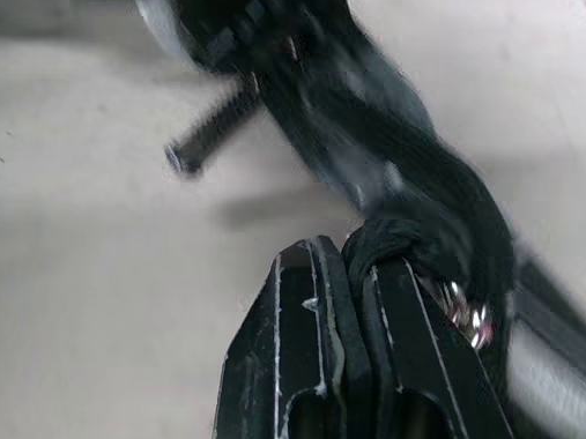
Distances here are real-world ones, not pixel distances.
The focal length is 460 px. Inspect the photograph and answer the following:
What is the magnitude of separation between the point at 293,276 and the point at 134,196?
5.00 inches

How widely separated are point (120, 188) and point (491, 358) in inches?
5.93

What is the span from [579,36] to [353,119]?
8.07 inches

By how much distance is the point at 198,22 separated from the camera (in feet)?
0.375

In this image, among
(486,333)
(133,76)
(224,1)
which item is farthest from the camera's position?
(133,76)

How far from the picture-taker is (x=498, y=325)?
82 mm

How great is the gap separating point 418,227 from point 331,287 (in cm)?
3.0

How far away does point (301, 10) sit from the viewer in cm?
11.5

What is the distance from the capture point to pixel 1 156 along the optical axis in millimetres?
186

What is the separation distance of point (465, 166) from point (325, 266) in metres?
0.048

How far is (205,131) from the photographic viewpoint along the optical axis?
0.483 feet

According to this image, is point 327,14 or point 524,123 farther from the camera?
point 524,123

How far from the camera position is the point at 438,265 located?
0.088 metres

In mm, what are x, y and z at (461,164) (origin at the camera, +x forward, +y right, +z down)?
(105, 39, -13)

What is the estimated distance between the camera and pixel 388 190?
104mm

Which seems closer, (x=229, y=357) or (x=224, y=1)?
(x=229, y=357)

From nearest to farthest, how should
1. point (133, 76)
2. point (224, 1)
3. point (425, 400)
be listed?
point (425, 400)
point (224, 1)
point (133, 76)

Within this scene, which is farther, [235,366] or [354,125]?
[354,125]

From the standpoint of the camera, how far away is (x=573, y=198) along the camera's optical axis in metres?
0.205

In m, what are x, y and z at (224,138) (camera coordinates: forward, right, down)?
(0.148, -0.022, -0.027)

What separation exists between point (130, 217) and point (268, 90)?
0.290ft

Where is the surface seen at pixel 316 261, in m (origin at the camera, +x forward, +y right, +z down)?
(0.078, 0.004, 0.007)

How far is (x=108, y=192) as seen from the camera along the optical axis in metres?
0.183
